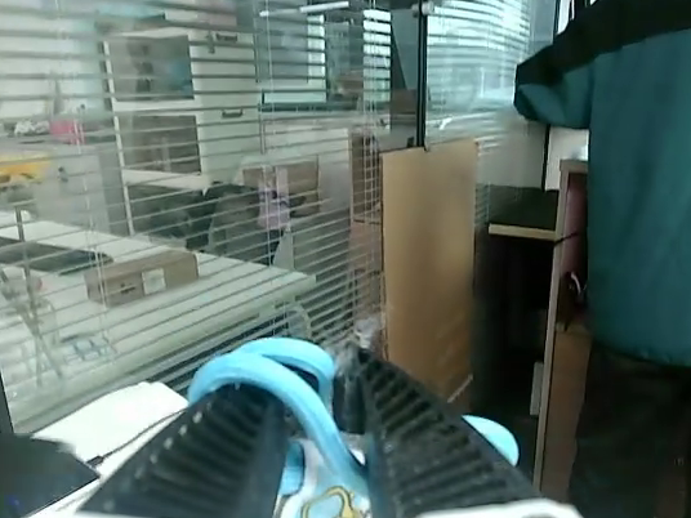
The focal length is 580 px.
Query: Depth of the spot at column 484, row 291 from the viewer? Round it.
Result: The range from the camera to the spot at column 484, row 291 is 1.6 metres.
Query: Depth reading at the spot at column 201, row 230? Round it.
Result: The camera is separated from the spot at column 201, row 230 by 0.9 metres.
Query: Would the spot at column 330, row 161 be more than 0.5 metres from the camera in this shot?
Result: Yes.
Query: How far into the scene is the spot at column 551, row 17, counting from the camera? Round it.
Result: The camera is separated from the spot at column 551, row 17 by 1.8 metres.
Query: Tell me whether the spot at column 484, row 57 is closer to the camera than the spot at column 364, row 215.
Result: No.
